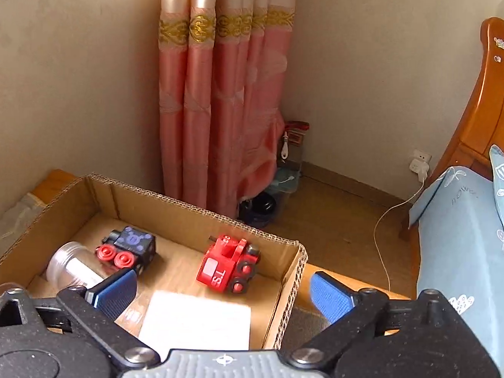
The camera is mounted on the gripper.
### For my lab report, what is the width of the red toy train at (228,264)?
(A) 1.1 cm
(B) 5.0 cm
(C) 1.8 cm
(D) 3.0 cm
(B)

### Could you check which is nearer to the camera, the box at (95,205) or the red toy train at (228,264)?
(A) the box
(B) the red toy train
(B)

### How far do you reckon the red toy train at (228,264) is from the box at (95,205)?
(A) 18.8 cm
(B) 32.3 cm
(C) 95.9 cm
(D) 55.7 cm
(A)

